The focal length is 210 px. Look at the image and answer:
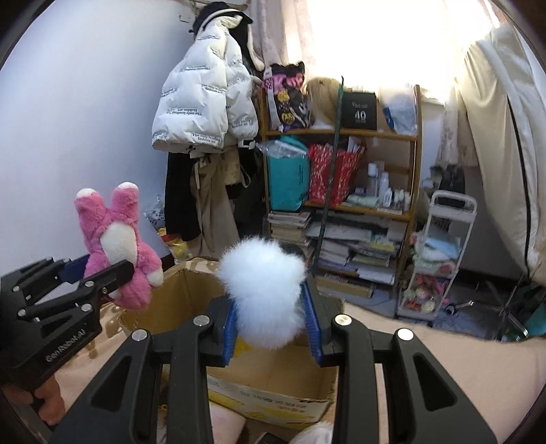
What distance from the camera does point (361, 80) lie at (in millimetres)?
724

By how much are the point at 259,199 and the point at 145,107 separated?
86.9 cm

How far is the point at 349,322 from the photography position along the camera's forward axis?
7.2cm

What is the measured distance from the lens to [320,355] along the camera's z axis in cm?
6.2

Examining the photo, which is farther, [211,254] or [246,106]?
[211,254]

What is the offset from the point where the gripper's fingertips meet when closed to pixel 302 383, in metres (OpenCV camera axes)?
(0.041, 0.176, 0.097)

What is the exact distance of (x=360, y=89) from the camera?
708mm

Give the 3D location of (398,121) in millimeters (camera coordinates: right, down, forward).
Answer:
(491, -408, 632)

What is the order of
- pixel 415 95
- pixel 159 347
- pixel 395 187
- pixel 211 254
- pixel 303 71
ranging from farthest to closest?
pixel 211 254
pixel 395 187
pixel 303 71
pixel 415 95
pixel 159 347

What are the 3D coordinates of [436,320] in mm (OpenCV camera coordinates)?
(746, 425, 663)

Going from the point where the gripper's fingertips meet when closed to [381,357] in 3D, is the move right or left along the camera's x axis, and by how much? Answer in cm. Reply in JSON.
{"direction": "right", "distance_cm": 4.0}

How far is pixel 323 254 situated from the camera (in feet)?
3.264

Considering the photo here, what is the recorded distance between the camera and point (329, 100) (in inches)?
29.14

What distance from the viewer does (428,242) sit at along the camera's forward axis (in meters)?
0.629

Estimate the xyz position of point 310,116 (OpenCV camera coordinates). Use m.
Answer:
(0.178, -0.510, 0.869)

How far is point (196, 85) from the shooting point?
618mm

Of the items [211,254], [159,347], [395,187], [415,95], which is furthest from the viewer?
[211,254]

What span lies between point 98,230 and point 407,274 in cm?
116.0

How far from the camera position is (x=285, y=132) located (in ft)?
2.799

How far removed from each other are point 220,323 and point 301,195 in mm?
873

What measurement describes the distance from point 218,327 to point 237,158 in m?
1.019

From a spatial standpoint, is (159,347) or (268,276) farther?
(268,276)

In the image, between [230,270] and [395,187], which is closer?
[230,270]

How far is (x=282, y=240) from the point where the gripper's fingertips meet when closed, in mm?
918

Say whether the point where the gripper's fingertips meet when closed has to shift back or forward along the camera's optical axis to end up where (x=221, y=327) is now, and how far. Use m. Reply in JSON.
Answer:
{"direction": "back", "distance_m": 0.055}

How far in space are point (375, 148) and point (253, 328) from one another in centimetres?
108.6

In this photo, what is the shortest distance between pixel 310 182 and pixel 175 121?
0.604m
